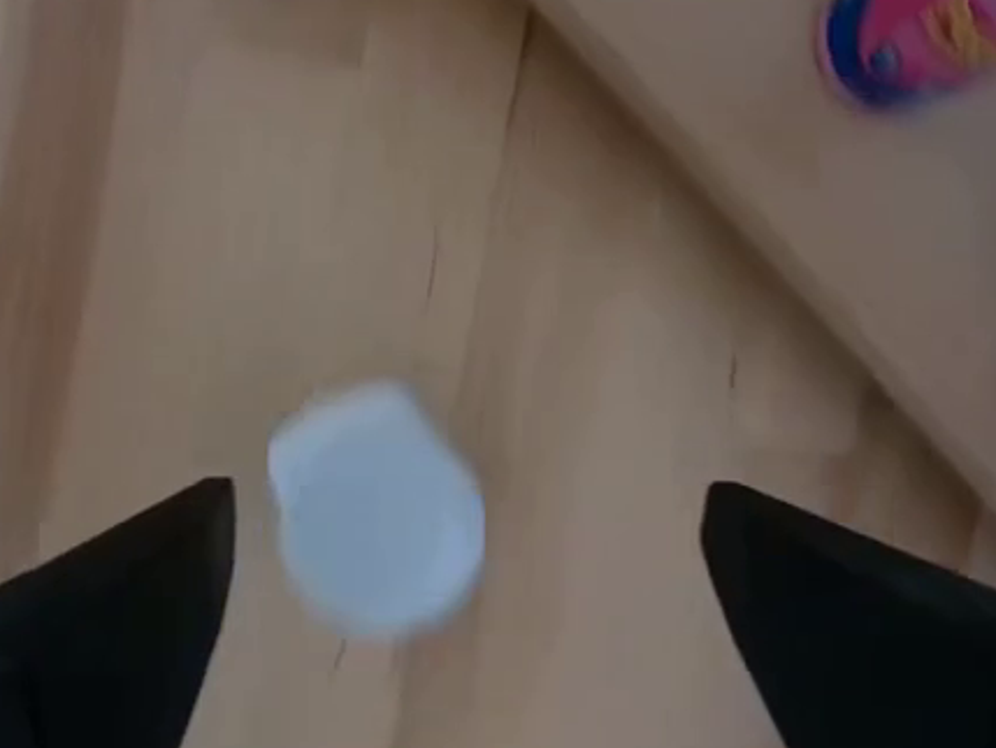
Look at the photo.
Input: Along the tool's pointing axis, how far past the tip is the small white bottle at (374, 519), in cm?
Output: That'd be 3.0 cm.
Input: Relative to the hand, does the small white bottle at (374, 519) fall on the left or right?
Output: Left for the small white bottle at (374, 519).
